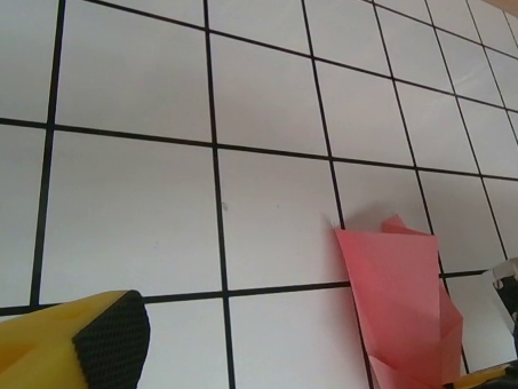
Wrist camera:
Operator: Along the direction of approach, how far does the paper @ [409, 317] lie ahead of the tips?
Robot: 15.4 centimeters.
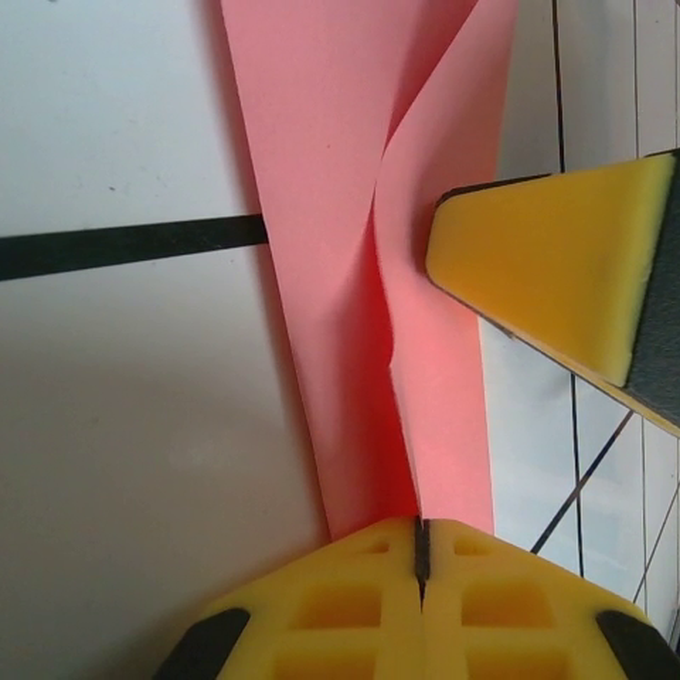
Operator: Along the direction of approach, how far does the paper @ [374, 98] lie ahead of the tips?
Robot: 3.1 centimeters.
